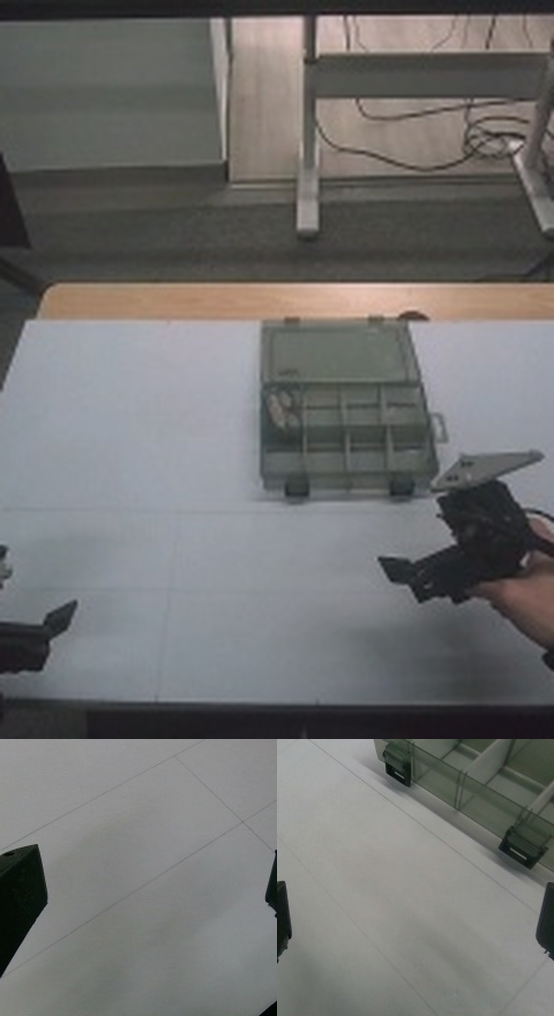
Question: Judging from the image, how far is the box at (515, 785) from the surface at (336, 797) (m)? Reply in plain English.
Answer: 0.155 metres

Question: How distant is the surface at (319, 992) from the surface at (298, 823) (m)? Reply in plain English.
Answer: Close to 0.141 metres.

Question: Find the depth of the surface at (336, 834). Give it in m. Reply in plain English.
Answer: 0.207 metres.

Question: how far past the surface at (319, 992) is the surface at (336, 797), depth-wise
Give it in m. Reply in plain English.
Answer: About 0.065 metres.

